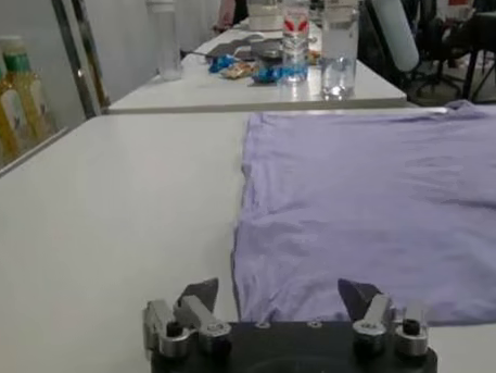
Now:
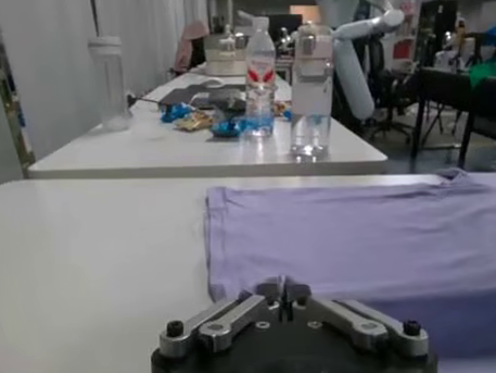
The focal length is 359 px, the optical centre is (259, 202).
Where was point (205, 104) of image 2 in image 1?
[248, 56]
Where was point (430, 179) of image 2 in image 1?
[437, 109]
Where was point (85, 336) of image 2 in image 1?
[168, 196]
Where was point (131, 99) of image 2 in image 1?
[183, 53]
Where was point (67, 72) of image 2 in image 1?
[120, 33]
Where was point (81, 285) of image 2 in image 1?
[162, 173]
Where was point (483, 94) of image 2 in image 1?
out of view
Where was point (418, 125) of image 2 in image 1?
[468, 77]
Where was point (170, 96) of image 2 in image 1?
[216, 49]
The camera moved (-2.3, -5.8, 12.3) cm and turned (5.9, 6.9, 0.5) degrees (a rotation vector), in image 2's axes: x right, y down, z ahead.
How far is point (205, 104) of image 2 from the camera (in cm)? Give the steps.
Same point in image 1: (248, 56)
Lens distortion: small
Corrected for the turn = (248, 56) rotated by (-5.9, -6.9, -0.5) degrees = (204, 96)
Shift in y = 96 - 104 = -8 px, too small to triangulate
Depth by eye ~ 104.2 cm
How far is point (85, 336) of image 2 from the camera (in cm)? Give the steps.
Same point in image 1: (168, 196)
Lens distortion: small
Corrected for the turn = (168, 196) rotated by (-5.9, -6.9, -0.5) degrees = (120, 235)
Shift in y = 235 - 336 = -101 px
Pixels from centre = 235 - 202 = 33 px
Depth = (focal length * move down - pixels from centre * move ahead) / shift = (359 * (-5.8) - 33 * 12.3) / (-101) = (-2082.2 - 405.9) / (-101) = -2488.1 / (-101) = 24.6 cm
